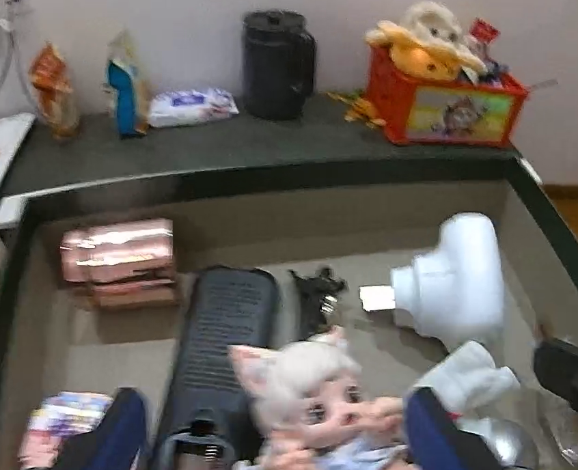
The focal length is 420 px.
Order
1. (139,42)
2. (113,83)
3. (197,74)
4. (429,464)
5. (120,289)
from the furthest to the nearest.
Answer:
(197,74) > (139,42) > (113,83) > (120,289) > (429,464)

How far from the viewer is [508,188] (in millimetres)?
234

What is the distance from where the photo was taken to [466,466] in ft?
0.231

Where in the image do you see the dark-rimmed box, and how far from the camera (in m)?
[1, 314], 0.148 m

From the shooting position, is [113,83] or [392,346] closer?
[392,346]

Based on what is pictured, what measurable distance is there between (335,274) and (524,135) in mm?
1286

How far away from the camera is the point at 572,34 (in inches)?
36.91

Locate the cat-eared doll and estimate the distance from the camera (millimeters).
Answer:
[324, 427], 125 millimeters

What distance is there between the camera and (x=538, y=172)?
1.343 meters

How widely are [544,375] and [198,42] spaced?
949 mm

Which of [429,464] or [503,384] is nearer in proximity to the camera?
[429,464]

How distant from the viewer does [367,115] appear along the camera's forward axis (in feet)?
3.081

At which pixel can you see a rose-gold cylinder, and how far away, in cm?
(119, 257), 17.9 cm

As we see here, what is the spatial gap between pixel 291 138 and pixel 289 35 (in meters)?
0.217

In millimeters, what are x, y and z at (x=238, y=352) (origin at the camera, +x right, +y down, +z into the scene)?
(-17, 40, 141)

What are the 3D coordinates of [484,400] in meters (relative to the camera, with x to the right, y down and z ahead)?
(0.073, 0.059, 0.135)

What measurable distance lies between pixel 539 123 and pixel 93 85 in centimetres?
131.4

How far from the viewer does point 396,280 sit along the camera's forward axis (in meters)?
0.190

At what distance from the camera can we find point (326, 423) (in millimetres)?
126

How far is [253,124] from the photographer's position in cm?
89.8

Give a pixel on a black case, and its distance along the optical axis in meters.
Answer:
(214, 380), 0.169 meters

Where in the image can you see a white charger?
(460, 277)
